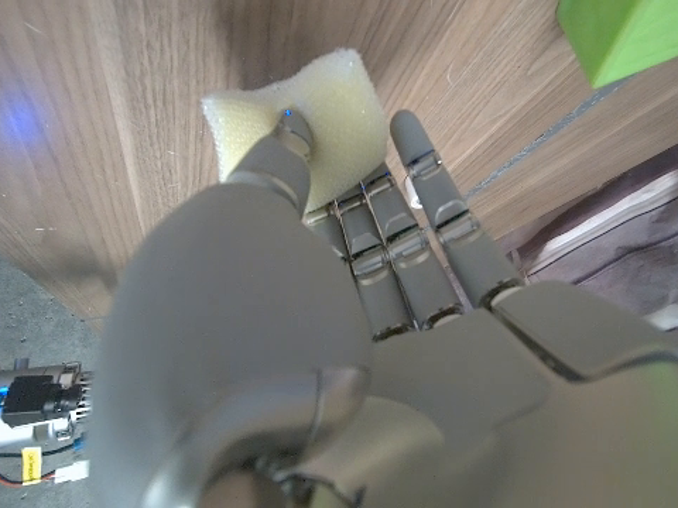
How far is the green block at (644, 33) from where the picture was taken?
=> 13.8 centimetres
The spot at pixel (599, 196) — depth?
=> 47.7 centimetres
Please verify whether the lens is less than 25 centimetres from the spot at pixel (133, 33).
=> yes
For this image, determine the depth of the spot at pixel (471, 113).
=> 25.4 centimetres
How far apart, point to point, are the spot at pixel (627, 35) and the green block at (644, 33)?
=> 0.9 centimetres
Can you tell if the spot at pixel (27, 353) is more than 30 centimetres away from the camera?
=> yes
